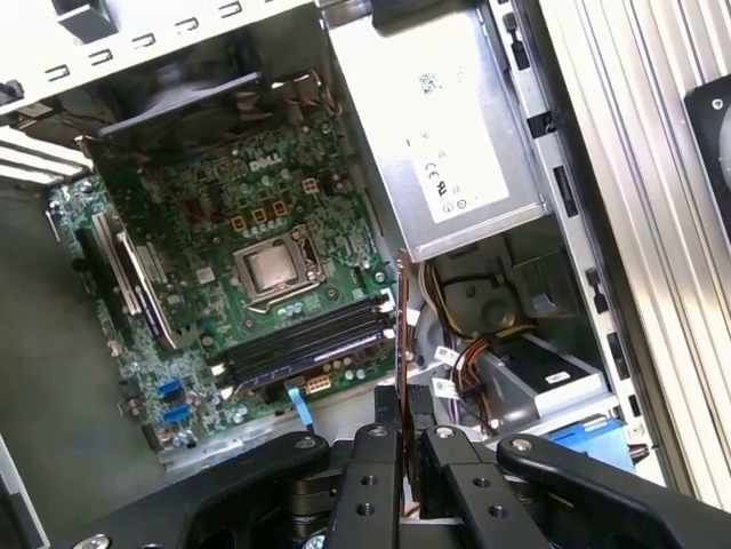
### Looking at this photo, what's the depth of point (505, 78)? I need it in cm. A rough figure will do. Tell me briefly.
Point (505, 78) sits 24 centimeters from the camera.

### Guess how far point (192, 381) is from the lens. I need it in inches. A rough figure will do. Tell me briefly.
In camera coordinates, point (192, 381) has a depth of 15 inches.

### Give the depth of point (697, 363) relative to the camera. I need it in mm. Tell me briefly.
From where the picture was taken, point (697, 363) is about 413 millimeters away.

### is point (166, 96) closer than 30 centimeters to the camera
Yes

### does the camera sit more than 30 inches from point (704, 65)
No

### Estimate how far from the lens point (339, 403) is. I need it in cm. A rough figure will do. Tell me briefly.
The range from the camera to point (339, 403) is 41 centimeters.

